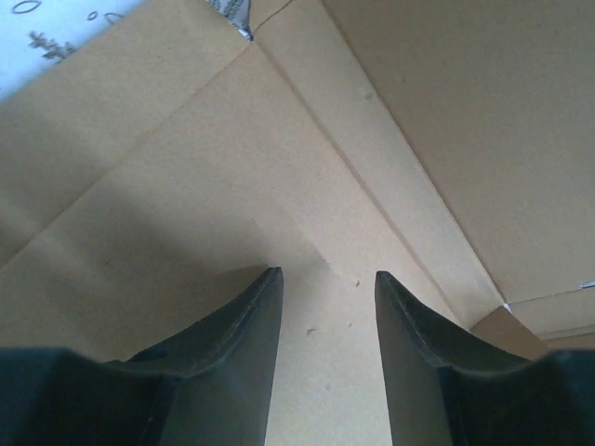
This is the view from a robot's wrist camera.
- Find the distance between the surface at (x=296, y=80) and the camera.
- 15.3 cm.
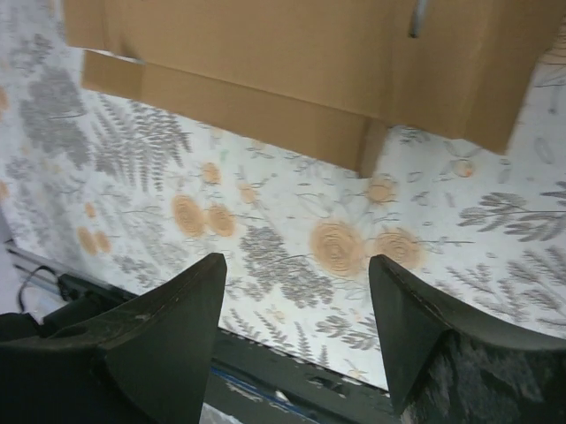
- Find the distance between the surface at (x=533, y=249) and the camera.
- 18.1 cm.
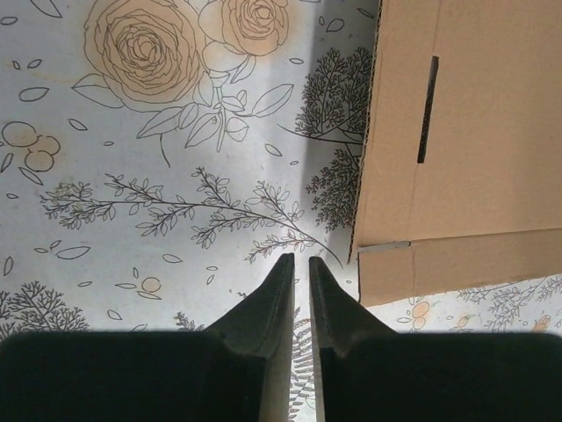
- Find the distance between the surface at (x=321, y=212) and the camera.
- 18.0 cm.
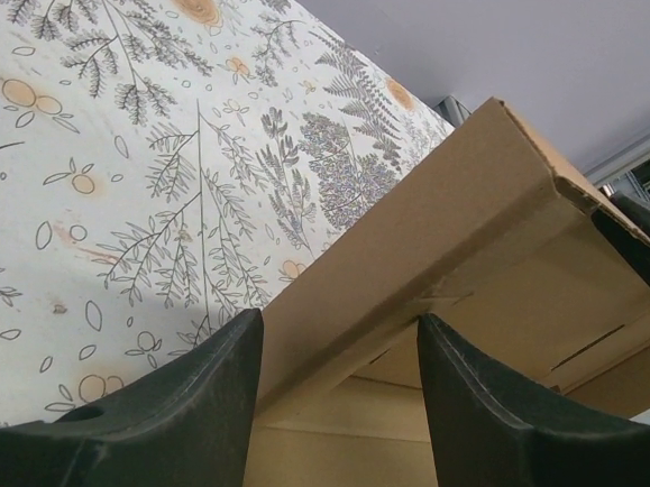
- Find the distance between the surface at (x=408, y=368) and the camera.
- 23.0 cm.
